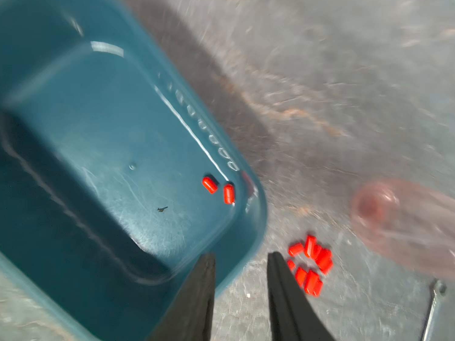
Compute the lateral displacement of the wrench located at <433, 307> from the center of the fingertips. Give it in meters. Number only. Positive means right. +0.276
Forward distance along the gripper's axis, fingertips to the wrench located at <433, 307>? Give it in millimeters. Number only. 109
